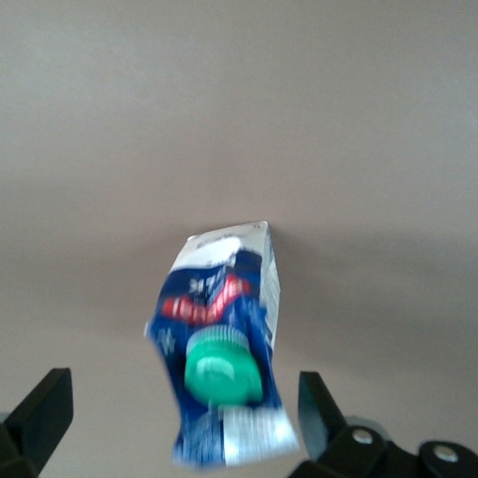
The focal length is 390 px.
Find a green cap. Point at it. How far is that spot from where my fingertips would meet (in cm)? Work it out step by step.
Where the fingertips would meet: at (189, 380), depth ≈ 16.4 cm
Green cap: at (222, 368), depth ≈ 16.4 cm
Ahead = object depth - fingertip depth = 16.4 - 16.4 = 0.0 cm
Right of the fingertips ≈ 1.4 cm
Down from the fingertips ≈ -0.5 cm
Total distance = √(ahead² + right² + down²) = √(0.0² + 1.4² + (-0.5)²) = 1.5 cm
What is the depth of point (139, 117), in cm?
33.7
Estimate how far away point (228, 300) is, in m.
0.19
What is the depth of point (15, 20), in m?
0.33
